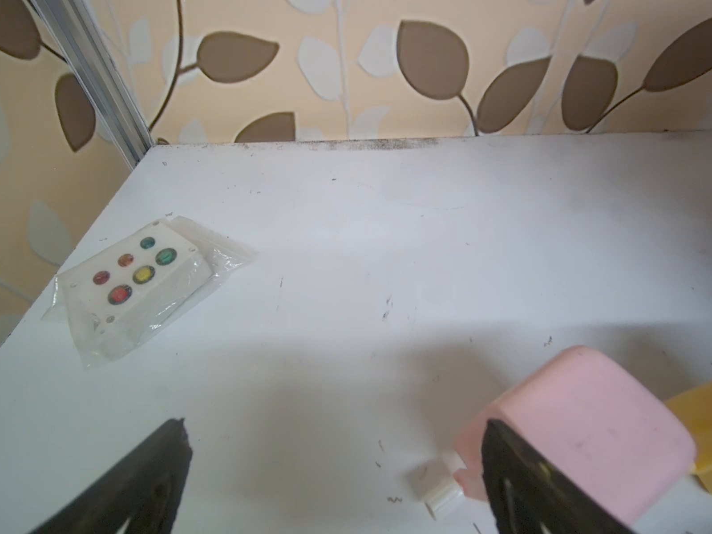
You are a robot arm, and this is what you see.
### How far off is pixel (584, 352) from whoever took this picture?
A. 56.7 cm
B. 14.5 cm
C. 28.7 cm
B

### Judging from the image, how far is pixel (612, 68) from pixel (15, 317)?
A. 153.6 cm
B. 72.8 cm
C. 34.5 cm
B

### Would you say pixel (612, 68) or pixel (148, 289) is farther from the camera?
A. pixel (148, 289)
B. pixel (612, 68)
B

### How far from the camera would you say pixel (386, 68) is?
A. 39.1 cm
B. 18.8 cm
A

